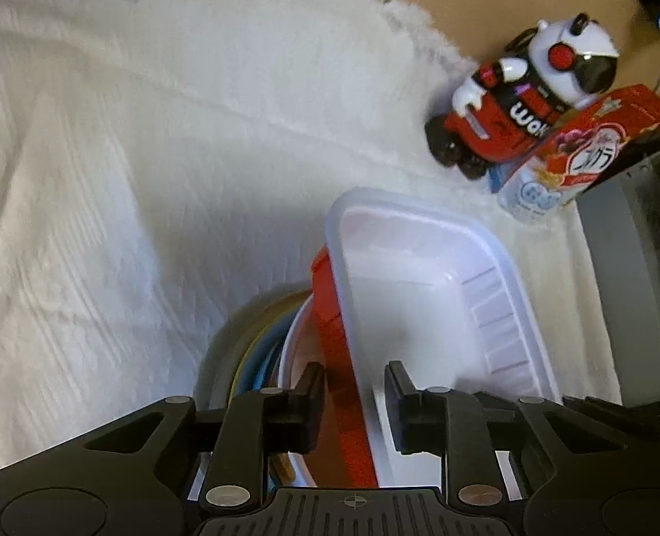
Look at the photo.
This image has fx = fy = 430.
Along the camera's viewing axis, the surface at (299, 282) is 33 cm out.
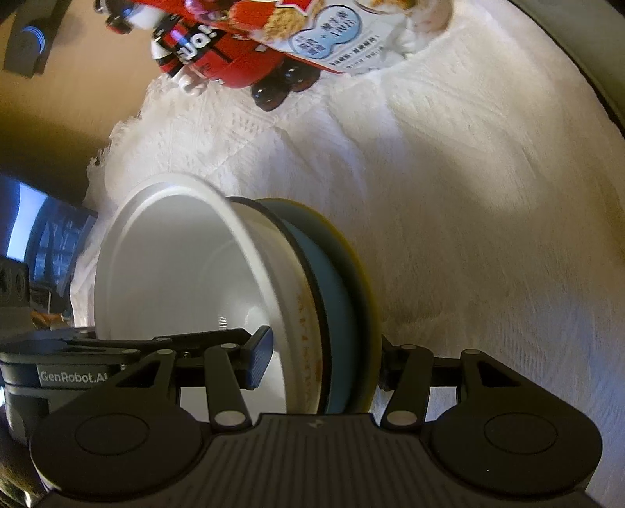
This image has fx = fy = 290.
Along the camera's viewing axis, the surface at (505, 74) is 13 cm out.
